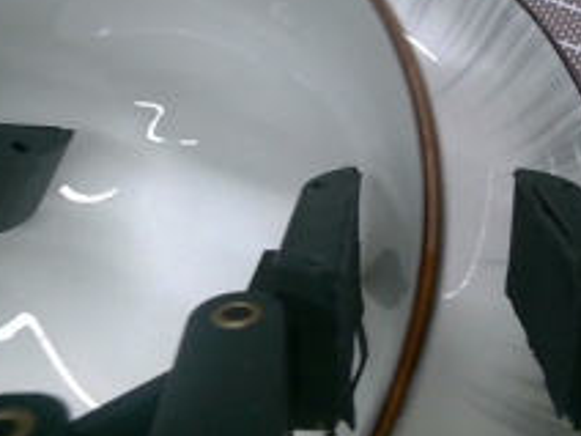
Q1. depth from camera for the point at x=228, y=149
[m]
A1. 0.160

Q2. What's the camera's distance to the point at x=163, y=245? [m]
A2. 0.156

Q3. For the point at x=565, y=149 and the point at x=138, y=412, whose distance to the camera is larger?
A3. point at x=565, y=149

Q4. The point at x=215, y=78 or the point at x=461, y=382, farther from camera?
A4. point at x=215, y=78

